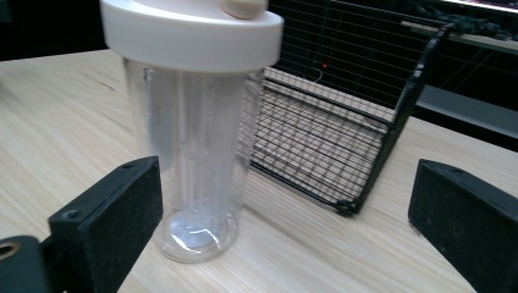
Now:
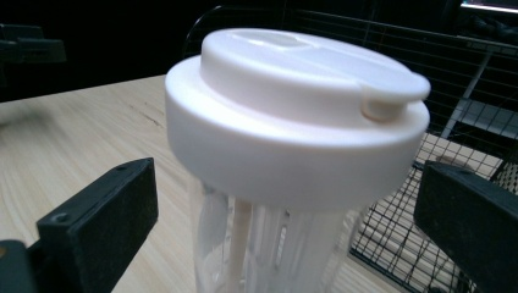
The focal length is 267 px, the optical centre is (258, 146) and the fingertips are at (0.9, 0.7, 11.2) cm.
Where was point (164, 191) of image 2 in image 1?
[118, 140]
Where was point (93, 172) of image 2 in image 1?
[50, 128]
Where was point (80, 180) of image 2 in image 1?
[36, 133]
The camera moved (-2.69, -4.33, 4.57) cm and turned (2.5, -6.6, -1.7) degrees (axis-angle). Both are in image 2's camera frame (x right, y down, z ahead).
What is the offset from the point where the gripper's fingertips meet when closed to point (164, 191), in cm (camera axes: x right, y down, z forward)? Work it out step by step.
Same point in image 1: (118, 140)
Lens distortion: small
Corrected for the turn = (118, 140) rotated by (-2.5, 6.6, 1.7) degrees = (155, 148)
Parallax in y = 148 − 191 = -43 px
Pixels from centre = 148 − 146 = 2 px
Depth = (focal length × move down − pixels from centre × move ahead) ÷ parallax = (267 × (-4.33) − 2 × 4.57) ÷ (-43) = (-1156.11 − 9.14) ÷ (-43) = -1165.25 ÷ (-43) = 27.1 cm
Right of the camera = (x − centre x) × depth ÷ focal length = (164 − 258) × 27.1 ÷ 267 = -9.5 cm
Down from the camera = (y − centre y) × depth ÷ focal length = (191 − 146) × 27.1 ÷ 267 = 4.6 cm
Offset = (right, down, depth) − fingertips = (-9.5, 4.6, 27.1) − (0.9, 0.7, 11.2) = (-10.4, 3.9, 15.9) cm
Would the fingertips close on that exact spot? no
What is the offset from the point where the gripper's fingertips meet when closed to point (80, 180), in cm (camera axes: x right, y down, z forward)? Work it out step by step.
Same point in image 1: (36, 133)
Lens distortion: small
Corrected for the turn = (36, 133) rotated by (-2.5, 6.6, 1.7) degrees = (84, 140)
Parallax in y = 140 − 180 = -40 px
Pixels from centre = 140 − 146 = -6 px
Depth = (focal length × move down − pixels from centre × move ahead) ÷ parallax = (267 × (-4.33) − (-6) × 4.57) ÷ (-40) = (-1156.11 − (-27.42)) ÷ (-40) = -1128.69 ÷ (-40) = 28.2 cm
Right of the camera ≈ -19.1 cm
Down from the camera ≈ 3.6 cm
Offset = (right, down, depth) − fingertips = (-19.1, 3.6, 28.2) − (0.9, 0.7, 11.2) = (-20.0, 2.9, 17.0) cm
Would the fingertips close on that exact spot? no
